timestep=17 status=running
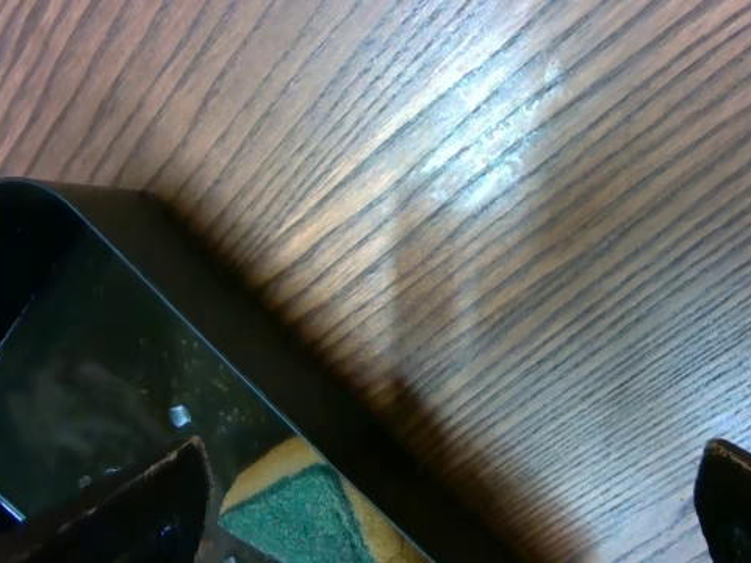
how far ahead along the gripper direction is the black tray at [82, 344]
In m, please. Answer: 0.101
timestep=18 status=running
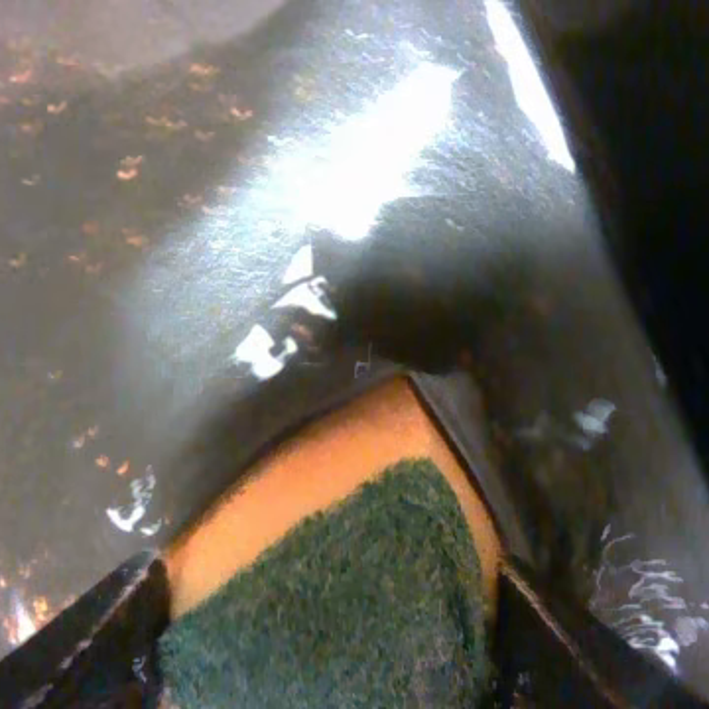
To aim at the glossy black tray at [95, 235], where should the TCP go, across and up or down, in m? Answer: 0.039 left; 0.044 up
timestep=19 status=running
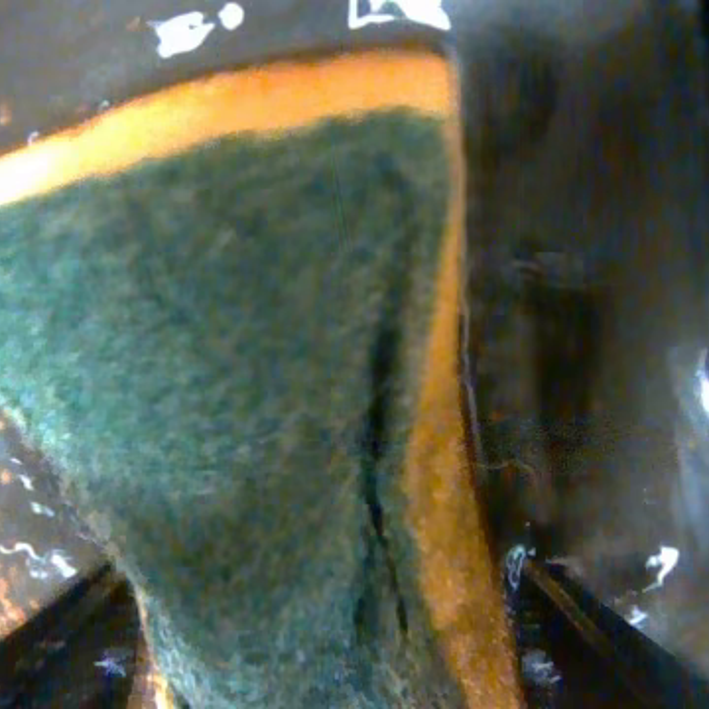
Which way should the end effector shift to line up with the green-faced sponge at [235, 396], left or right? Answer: left
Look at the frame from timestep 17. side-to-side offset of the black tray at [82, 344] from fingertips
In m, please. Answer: 0.150 left
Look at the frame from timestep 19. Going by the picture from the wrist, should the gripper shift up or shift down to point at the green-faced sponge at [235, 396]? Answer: up
